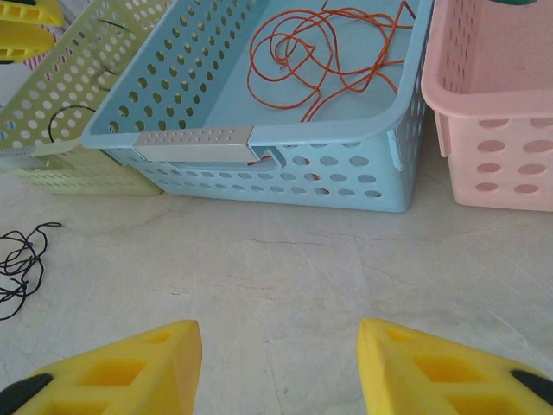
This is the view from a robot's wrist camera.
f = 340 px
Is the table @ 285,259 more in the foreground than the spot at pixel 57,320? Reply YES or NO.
YES
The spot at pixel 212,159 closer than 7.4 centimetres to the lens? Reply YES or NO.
NO
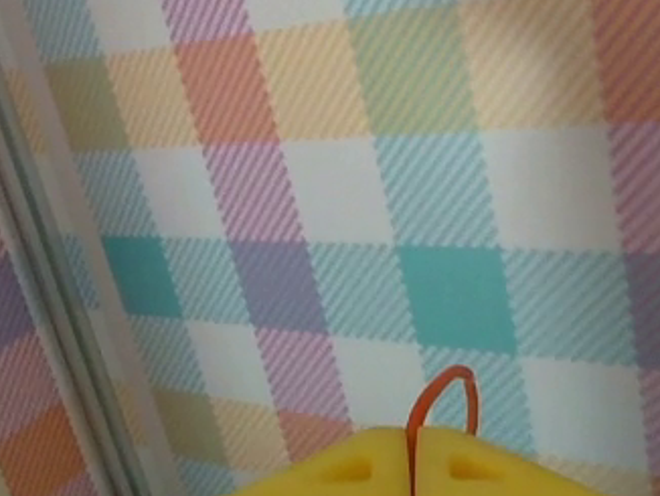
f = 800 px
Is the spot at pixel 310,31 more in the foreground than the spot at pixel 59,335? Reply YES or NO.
YES
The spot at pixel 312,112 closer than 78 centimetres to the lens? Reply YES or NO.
YES
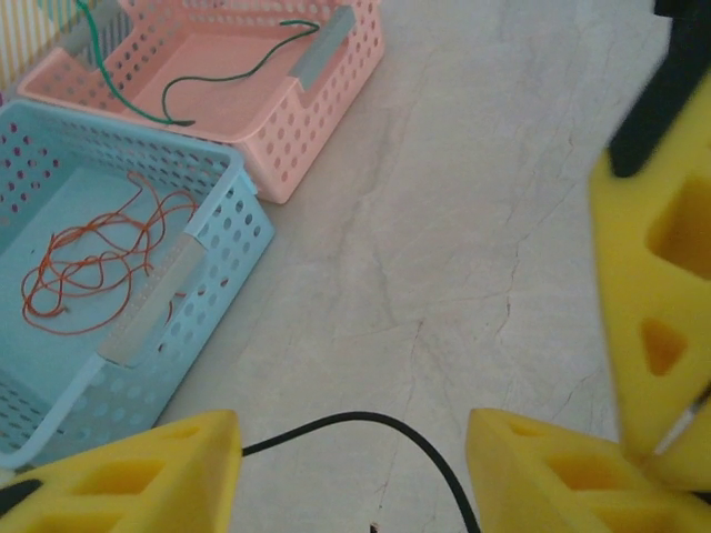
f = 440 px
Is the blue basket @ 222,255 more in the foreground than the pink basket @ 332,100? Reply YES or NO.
YES
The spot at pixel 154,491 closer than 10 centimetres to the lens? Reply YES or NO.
YES
